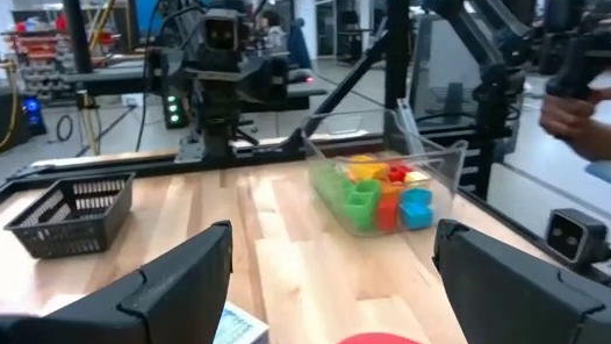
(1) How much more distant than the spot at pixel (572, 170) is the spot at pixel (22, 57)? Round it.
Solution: My estimate is 203 centimeters.
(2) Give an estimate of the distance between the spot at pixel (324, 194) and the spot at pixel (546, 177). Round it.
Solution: My estimate is 250 centimeters.
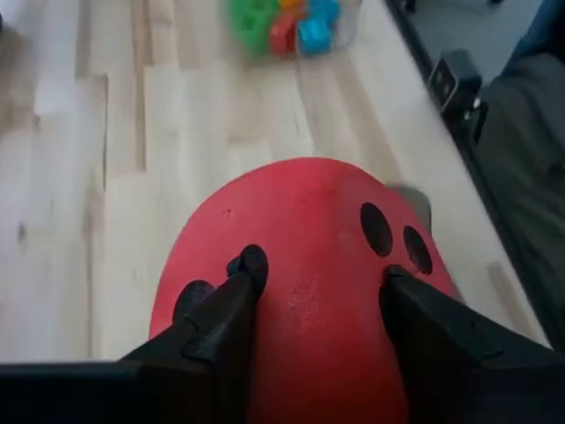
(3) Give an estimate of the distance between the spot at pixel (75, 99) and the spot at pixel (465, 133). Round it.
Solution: My estimate is 44 centimeters.
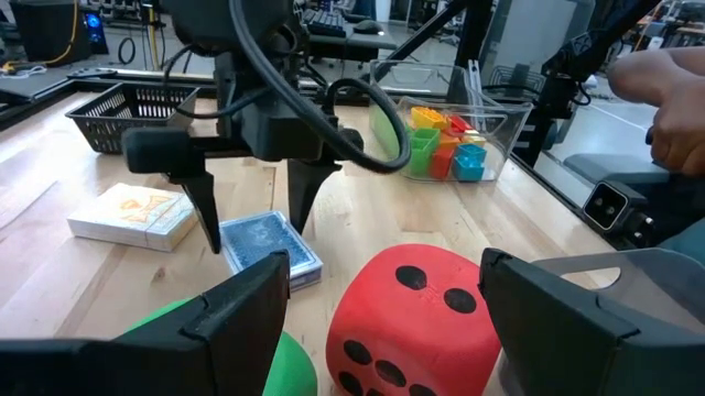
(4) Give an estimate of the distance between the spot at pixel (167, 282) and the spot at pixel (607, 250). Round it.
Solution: My estimate is 43 centimeters.
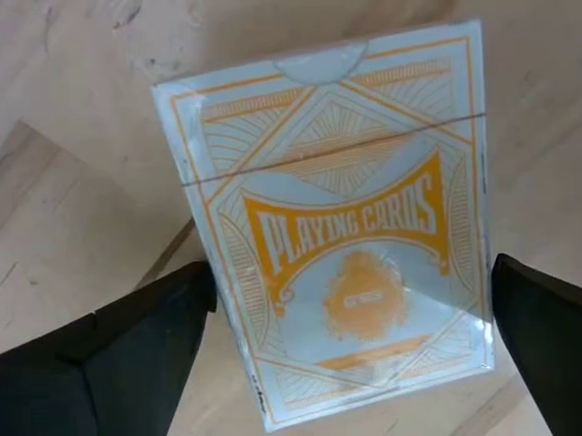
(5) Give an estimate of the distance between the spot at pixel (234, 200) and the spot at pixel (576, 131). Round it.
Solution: My estimate is 8 centimeters.
